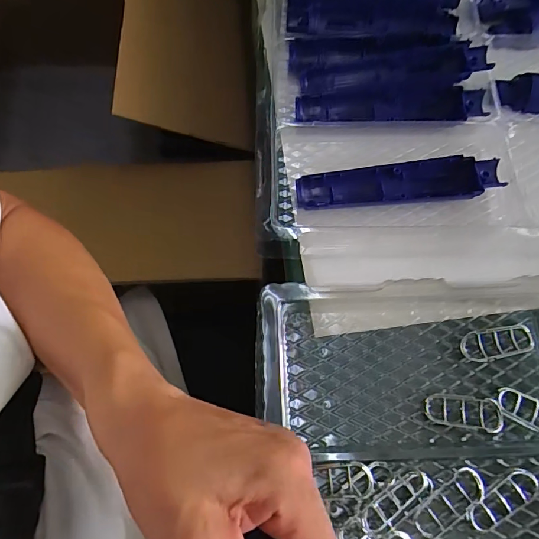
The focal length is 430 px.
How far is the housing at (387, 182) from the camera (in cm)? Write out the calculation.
Edges: (296, 190), (496, 174)
Physical size ~ 16.8 cm
Size in the image = sqrt((496 - 296)**2 + (190 - 174)**2) = 201 px
Distance = focal length * physical size / size in the image = 430 * 16.8 / 201 = 35.9 cm
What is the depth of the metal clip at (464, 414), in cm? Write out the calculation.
Edges: (424, 409), (503, 418)
Physical size ~ 5.5 cm
Size in the image = sqrt((503 - 424)**2 + (418 - 409)**2) = 80 px
Distance = focal length * physical size / size in the image = 430 * 5.5 / 80 = 29.6 cm
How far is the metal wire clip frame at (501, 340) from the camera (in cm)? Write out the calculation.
Edges: (459, 350), (533, 338)
Physical size ~ 5.5 cm
Size in the image = sqrt((533 - 459)**2 + (350 - 338)**2) = 75 px
Distance = focal length * physical size / size in the image = 430 * 5.5 / 75 = 31.5 cm
